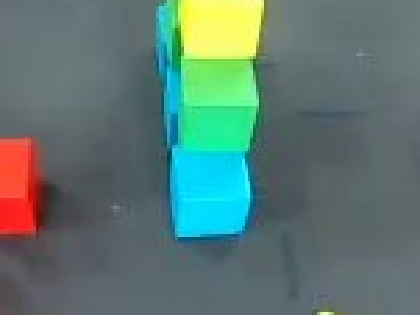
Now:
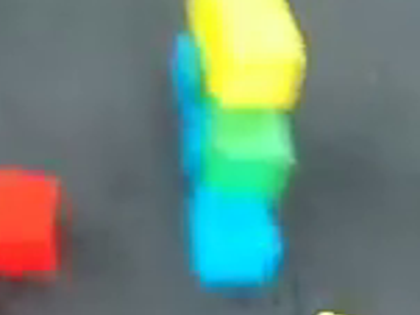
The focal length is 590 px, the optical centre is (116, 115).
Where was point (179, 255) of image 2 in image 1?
[161, 212]
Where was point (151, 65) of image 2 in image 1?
[133, 40]
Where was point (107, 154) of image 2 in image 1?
[90, 125]
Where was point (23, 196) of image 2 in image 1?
[3, 160]
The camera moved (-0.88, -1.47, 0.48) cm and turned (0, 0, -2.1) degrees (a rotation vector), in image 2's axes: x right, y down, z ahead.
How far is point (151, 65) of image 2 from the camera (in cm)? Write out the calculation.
Same point in image 1: (133, 40)
Lens distortion: small
Without the rotation = (133, 40) rotated by (0, 0, 2.1) degrees = (136, 41)
Parallax in y = 41 - 65 = -24 px
Pixels from centre = 41 - 115 = -74 px
Depth = (focal length * move down - pixels from centre * move ahead) / parallax = (590 * (-1.47) - (-74) * 0.48) / (-24) = (-867.3 - (-35.52)) / (-24) = -831.78 / (-24) = 34.7 cm
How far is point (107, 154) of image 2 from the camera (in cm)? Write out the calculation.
Same point in image 1: (90, 125)
Lens distortion: small
Without the rotation = (90, 125) rotated by (0, 0, 2.1) degrees = (90, 124)
Parallax in y = 124 - 154 = -30 px
Pixels from centre = 124 - 115 = 9 px
Depth = (focal length * move down - pixels from centre * move ahead) / parallax = (590 * (-1.47) - 9 * 0.48) / (-30) = (-867.3 - 4.32) / (-30) = -871.62 / (-30) = 29.1 cm
